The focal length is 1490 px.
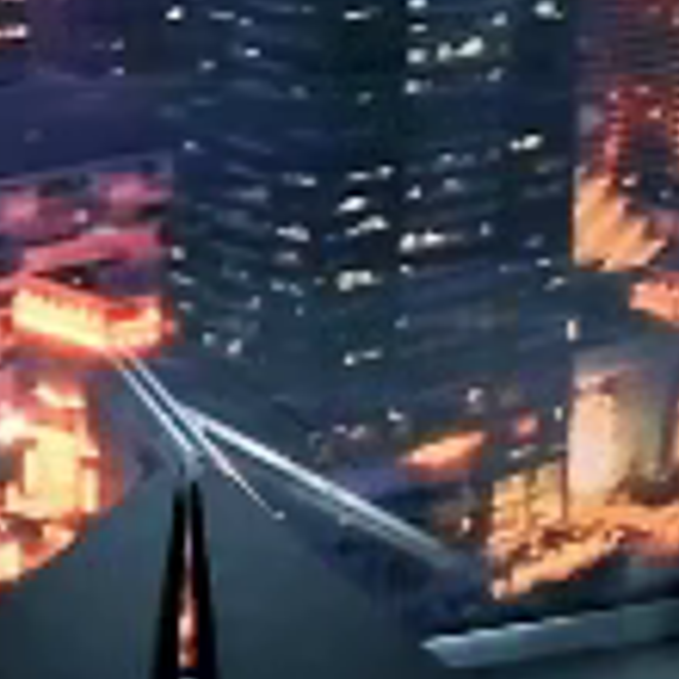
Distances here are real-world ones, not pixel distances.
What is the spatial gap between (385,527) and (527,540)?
52 mm

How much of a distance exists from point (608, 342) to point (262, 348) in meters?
0.116

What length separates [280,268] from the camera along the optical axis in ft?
1.364

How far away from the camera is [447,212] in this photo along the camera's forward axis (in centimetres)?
43.2

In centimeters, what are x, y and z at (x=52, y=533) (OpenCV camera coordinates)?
(-8.1, 5.5, 41.5)

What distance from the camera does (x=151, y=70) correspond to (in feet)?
1.246

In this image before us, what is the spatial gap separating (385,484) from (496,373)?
0.157 feet

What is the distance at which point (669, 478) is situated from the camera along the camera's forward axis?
19.75 inches

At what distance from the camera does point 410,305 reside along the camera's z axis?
0.438 metres

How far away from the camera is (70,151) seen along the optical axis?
0.378 meters

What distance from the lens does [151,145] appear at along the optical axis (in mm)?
387

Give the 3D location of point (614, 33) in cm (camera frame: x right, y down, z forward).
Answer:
(7.8, -8.8, 43.3)

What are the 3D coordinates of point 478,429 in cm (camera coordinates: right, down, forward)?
(4.2, 2.7, 46.4)

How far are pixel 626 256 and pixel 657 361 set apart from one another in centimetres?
4.0

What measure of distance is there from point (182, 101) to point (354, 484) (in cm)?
13.3

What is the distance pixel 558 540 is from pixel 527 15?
0.172 meters

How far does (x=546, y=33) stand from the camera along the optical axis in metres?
0.424

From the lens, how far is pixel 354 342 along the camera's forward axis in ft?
1.426
